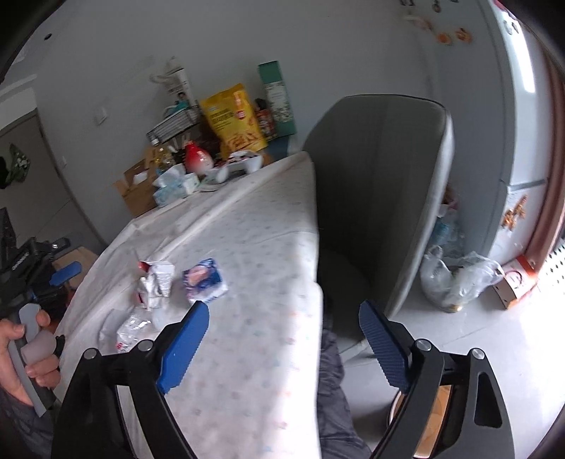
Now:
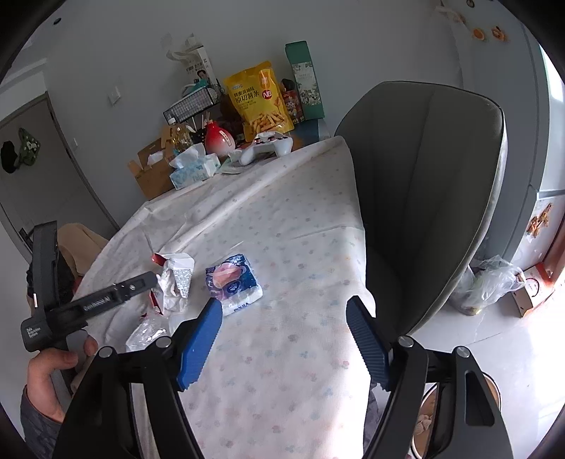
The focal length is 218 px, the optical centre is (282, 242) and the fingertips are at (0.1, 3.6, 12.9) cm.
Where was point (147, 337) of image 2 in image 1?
[134, 326]
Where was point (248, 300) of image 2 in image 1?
[215, 294]
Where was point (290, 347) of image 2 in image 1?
[246, 329]
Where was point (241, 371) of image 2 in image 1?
[208, 351]
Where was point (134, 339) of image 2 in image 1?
[124, 328]
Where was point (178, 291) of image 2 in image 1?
[161, 291]
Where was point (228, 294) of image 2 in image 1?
[200, 290]
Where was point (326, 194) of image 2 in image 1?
[285, 205]
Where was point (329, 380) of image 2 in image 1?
[276, 354]
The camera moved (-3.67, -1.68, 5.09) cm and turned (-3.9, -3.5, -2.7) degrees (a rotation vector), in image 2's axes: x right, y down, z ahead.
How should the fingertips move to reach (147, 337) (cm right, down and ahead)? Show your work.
In image 1: (134, 326)
Lens distortion: large, but it mostly cancels out here
With the camera's turn undone = (134, 326) rotated by (3.9, 3.5, 2.7) degrees = (152, 300)
Parallax in y = 300 - 337 = -37 px
Pixels from centre = 300 - 242 = 58 px
Depth = (focal length * move down - pixels from centre * move ahead) / parallax = (218 * (-1.68) - 58 * 5.09) / (-37) = (-366.24 - 295.22) / (-37) = -661.46 / (-37) = 17.9 cm
Right of the camera ~ -14.2 cm
Down from the camera ~ 10.0 cm
From the fingertips = (right, down, depth) - fingertips = (-14.2, 10.0, 17.9) - (0.1, 3.6, 12.9) = (-14.3, 6.4, 5.0) cm
Would closing now pinch that exact spot? no
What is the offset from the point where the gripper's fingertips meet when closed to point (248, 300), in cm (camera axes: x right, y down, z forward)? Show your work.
In image 1: (215, 294)
Lens distortion: small
With the camera's turn undone = (215, 294) rotated by (3.9, 3.5, 2.7) degrees = (228, 275)
Parallax in y = 275 - 300 = -25 px
Pixels from centre = 275 - 242 = 33 px
Depth = (focal length * move down - pixels from centre * move ahead) / parallax = (218 * (-1.68) - 33 * 5.09) / (-25) = (-366.24 - 167.97) / (-25) = -534.21 / (-25) = 21.4 cm
Right of the camera ~ -3.5 cm
Down from the camera ~ 5.9 cm
From the fingertips = (right, down, depth) - fingertips = (-3.5, 5.9, 21.4) - (0.1, 3.6, 12.9) = (-3.6, 2.3, 8.5) cm
Would closing now pinch that exact spot? no
